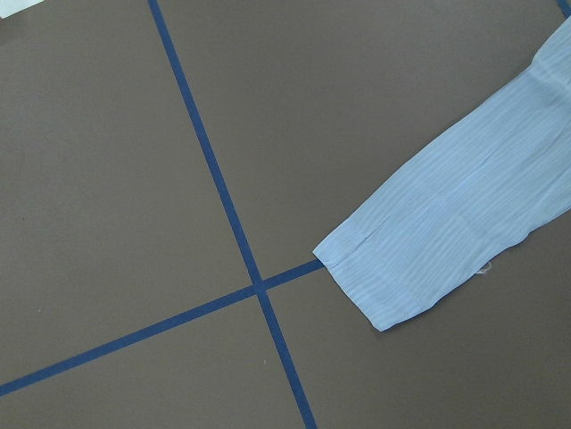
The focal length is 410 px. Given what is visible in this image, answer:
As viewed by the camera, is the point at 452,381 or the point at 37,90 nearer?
the point at 452,381

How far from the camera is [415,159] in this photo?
1.353ft

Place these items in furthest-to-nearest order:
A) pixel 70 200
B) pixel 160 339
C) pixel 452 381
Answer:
pixel 70 200
pixel 160 339
pixel 452 381

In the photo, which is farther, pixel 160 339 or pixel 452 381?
pixel 160 339

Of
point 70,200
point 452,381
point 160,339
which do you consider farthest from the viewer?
point 70,200

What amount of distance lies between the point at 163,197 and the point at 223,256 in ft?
0.29

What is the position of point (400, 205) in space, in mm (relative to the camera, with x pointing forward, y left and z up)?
(407, -112, 12)

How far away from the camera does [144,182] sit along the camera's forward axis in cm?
43.4

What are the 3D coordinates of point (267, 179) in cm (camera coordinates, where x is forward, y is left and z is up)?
(42.4, 1.9, 3.9)

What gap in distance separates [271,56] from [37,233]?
1.018 ft

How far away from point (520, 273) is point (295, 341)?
0.22m

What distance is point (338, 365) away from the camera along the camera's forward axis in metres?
0.39

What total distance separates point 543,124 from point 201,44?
0.36 m

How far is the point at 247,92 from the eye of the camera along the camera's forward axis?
0.44 m

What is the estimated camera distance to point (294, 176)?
1.384 feet

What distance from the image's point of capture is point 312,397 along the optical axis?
38.8cm

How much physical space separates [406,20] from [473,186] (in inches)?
7.45

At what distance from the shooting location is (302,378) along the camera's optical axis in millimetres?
392

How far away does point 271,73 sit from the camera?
441mm

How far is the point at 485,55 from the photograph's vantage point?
16.72 inches

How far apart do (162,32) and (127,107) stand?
94 mm

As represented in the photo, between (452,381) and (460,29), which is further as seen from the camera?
(460,29)

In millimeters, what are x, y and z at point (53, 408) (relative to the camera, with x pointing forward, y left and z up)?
(406, 228, -188)
